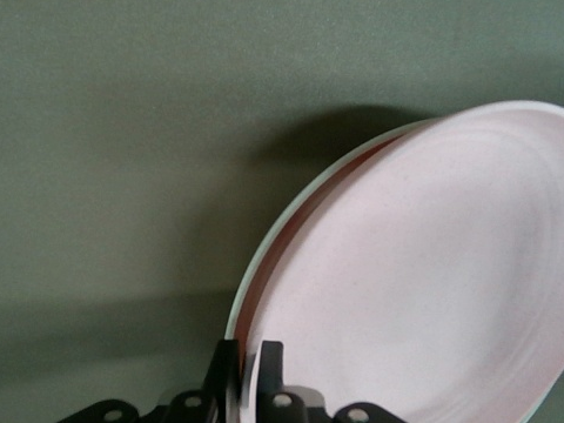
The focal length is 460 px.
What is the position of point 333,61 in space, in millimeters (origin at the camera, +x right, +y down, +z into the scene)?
(21, -60, 183)

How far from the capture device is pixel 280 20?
0.564 ft

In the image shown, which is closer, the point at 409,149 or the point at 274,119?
the point at 409,149

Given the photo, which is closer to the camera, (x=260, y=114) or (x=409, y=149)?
(x=409, y=149)

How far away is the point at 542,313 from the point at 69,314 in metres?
0.205

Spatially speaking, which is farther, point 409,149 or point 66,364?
point 66,364

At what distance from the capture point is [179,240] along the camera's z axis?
7.19 inches

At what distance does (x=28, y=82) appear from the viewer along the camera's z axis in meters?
0.150

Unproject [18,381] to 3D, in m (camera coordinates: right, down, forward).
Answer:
(-0.104, 0.067, 0.176)

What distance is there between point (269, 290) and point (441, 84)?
127 mm

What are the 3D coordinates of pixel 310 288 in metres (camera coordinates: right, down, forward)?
(0.011, 0.028, 0.168)

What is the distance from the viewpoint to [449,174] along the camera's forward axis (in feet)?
0.565

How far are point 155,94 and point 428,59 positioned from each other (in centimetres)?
11.7

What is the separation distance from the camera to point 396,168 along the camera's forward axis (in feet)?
0.536

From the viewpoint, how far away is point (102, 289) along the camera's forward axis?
6.98 inches

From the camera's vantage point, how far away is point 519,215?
192 millimetres

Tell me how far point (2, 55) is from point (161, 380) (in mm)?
139

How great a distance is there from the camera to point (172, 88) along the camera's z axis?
165 millimetres

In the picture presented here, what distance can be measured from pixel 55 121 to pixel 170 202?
4.9 centimetres

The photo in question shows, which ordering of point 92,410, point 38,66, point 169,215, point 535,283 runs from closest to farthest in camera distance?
point 92,410
point 38,66
point 169,215
point 535,283

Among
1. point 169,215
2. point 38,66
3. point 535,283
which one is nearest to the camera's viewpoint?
point 38,66

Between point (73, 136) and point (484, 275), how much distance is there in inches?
6.93

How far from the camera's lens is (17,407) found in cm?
17.9
